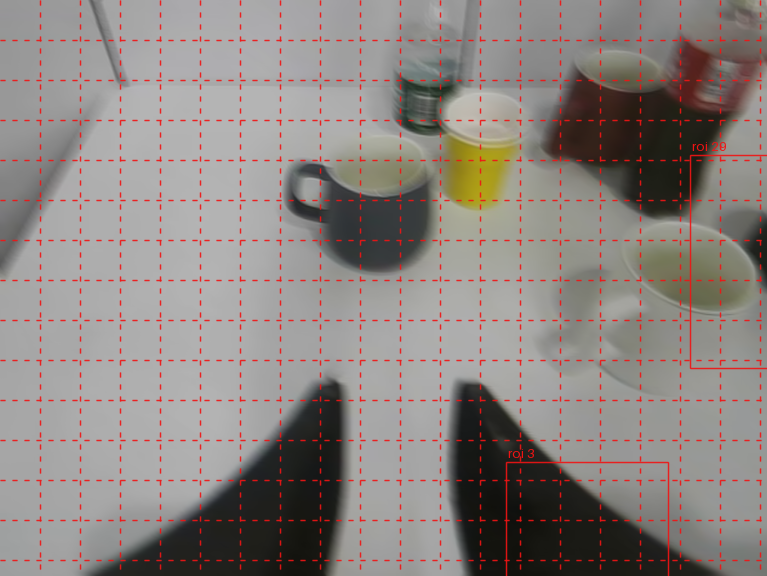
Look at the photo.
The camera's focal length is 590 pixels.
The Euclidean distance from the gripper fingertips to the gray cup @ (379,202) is 31.5 centimeters.
